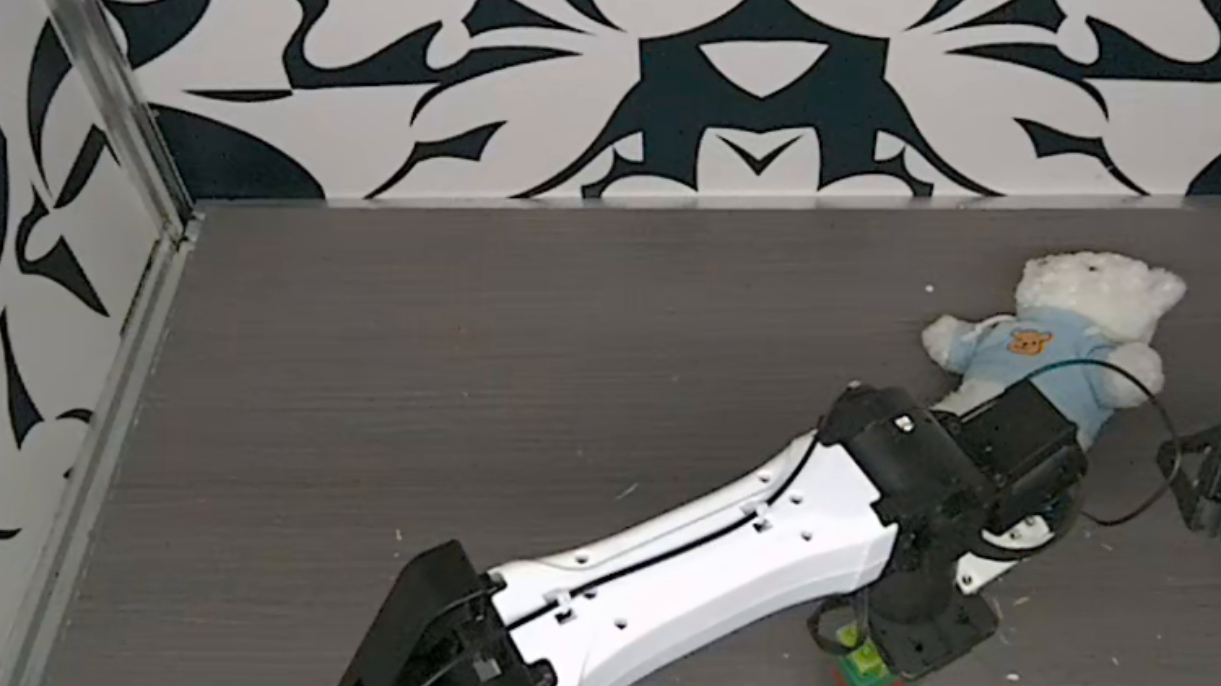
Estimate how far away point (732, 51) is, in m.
1.137
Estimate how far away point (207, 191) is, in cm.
125.9
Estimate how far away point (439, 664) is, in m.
0.535
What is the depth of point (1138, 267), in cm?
105.8
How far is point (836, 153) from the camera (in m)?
1.227
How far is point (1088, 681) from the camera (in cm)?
92.6
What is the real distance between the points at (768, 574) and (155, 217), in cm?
94.7
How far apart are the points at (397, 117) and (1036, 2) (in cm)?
60.3
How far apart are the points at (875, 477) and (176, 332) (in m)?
0.874
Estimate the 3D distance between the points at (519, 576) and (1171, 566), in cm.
65.9
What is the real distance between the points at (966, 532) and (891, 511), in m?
0.063
